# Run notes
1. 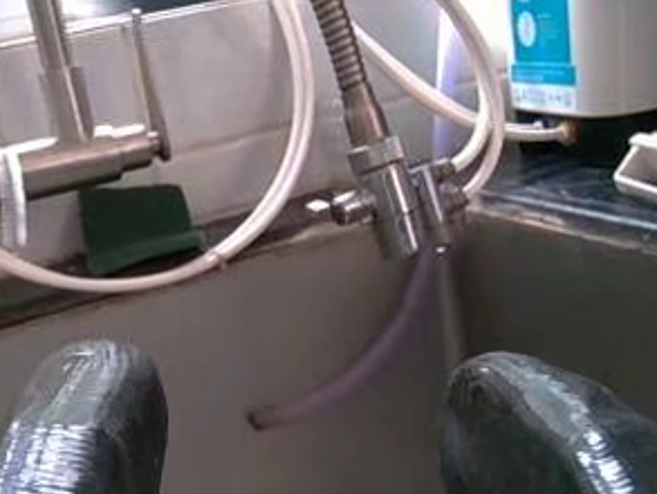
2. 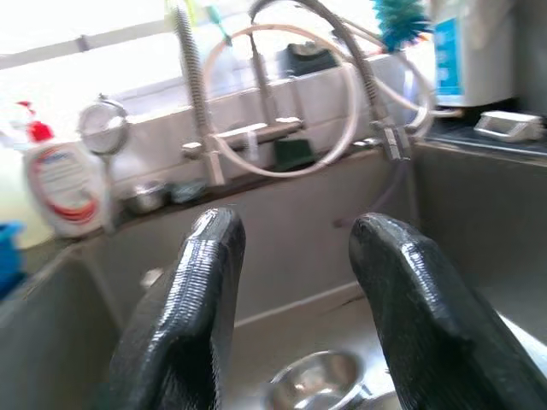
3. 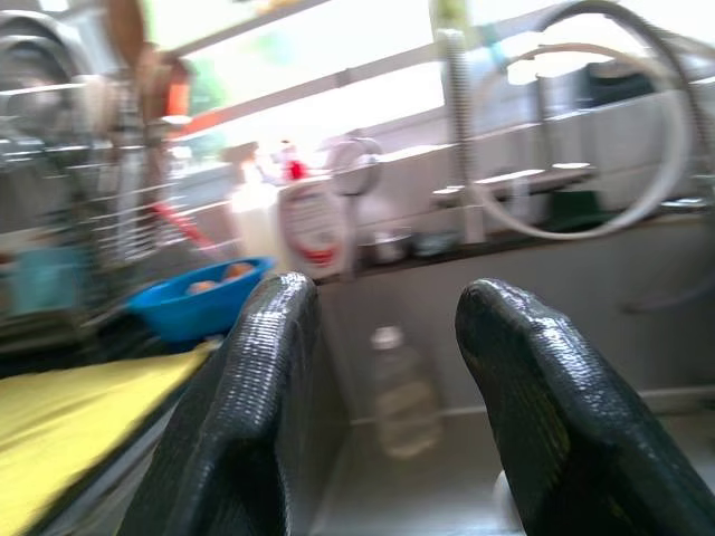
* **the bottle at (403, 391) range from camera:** 52 cm.
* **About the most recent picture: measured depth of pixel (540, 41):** 48 cm.
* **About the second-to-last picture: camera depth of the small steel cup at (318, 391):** 39 cm.
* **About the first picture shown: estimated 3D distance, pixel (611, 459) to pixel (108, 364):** 5 cm.
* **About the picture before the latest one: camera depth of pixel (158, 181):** 51 cm.
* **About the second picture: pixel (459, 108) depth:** 49 cm.
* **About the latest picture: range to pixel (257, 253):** 62 cm.
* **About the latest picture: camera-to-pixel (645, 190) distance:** 53 cm.
